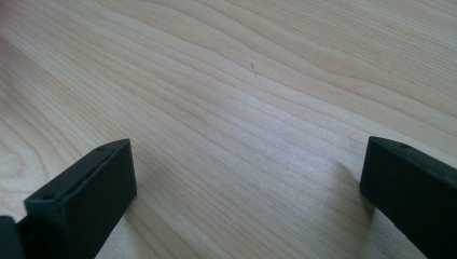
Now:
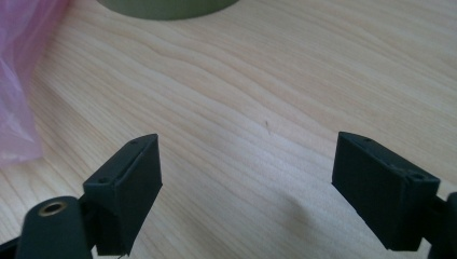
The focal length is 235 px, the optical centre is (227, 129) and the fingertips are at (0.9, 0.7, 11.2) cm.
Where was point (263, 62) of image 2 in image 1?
[249, 1]
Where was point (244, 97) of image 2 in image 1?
[226, 39]
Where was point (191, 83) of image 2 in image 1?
[166, 27]
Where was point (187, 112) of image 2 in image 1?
[160, 58]
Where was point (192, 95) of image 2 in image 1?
[167, 39]
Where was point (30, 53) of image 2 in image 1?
out of view
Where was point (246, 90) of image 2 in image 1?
[228, 31]
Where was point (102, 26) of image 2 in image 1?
out of view
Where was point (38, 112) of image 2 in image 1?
out of view
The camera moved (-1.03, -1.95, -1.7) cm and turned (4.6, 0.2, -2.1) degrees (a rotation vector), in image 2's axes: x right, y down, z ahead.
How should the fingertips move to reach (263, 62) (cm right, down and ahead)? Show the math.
Same point in image 1: (249, 1)
Lens distortion: small
Corrected for the turn = (249, 1) rotated by (-4.6, -0.2, 2.1) degrees = (251, 25)
Parallax in y = 25 - 62 = -37 px
Pixels from centre = 25 - 129 = -104 px
Depth = (focal length * move down - pixels from centre * move ahead) / parallax = (235 * (-1.95) - (-104) * (-1.7)) / (-37) = (-458.25 - 176.8) / (-37) = -635.05 / (-37) = 17.2 cm
Right of the camera = (x - centre x) * depth / focal length = (263 - 227) * 17.2 / 235 = 2.6 cm
Down from the camera = (y - centre y) * depth / focal length = (62 - 129) * 17.2 / 235 = -4.9 cm
From the fingertips = (right, down, depth) - fingertips = (2.6, -4.9, 17.2) - (0.9, 0.7, 11.2) = (1.7, -5.6, 6.0) cm
Between the fingers? no
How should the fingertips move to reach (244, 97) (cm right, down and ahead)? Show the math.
Same point in image 1: (226, 39)
Lens distortion: small
Corrected for the turn = (226, 39) rotated by (-4.6, -0.2, 2.1) degrees = (228, 60)
Parallax in y = 60 - 97 = -37 px
Pixels from centre = 60 - 129 = -69 px
Depth = (focal length * move down - pixels from centre * move ahead) / parallax = (235 * (-1.95) - (-69) * (-1.7)) / (-37) = (-458.25 - 117.3) / (-37) = -575.55 / (-37) = 15.6 cm
Right of the camera = (x - centre x) * depth / focal length = (244 - 227) * 15.6 / 235 = 1.1 cm
Down from the camera = (y - centre y) * depth / focal length = (97 - 129) * 15.6 / 235 = -2.1 cm
From the fingertips = (right, down, depth) - fingertips = (1.1, -2.1, 15.6) - (0.9, 0.7, 11.2) = (0.2, -2.8, 4.4) cm
Between the fingers? no
